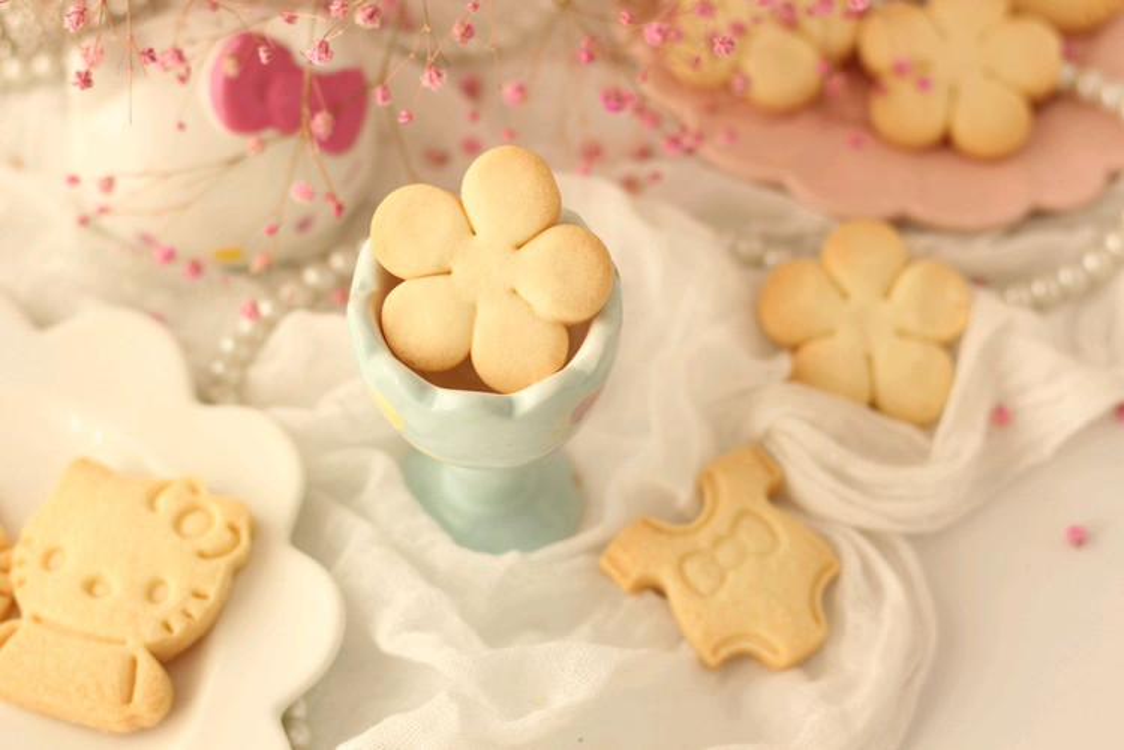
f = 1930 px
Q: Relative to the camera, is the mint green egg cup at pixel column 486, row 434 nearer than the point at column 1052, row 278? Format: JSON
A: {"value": true}
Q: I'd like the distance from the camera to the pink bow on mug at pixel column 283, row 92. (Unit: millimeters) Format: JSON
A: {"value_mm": 424}
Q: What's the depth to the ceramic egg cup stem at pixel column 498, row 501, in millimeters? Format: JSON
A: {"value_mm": 411}
